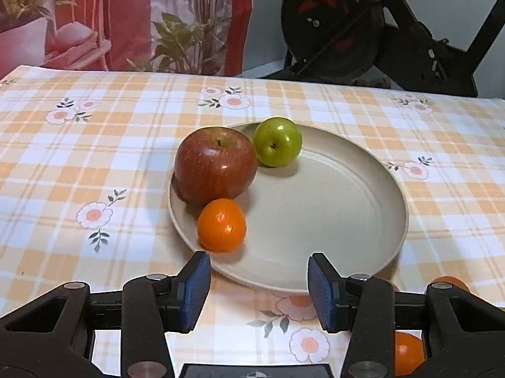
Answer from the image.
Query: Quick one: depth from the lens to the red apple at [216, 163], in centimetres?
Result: 27.3 cm
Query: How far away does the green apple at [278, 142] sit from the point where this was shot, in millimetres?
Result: 330 mm
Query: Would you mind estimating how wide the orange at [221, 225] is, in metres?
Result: 0.035 m
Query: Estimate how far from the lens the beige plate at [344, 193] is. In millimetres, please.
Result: 333 mm
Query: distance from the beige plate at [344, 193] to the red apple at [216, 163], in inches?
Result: 5.0 in
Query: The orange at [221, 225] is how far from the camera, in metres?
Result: 0.257 m
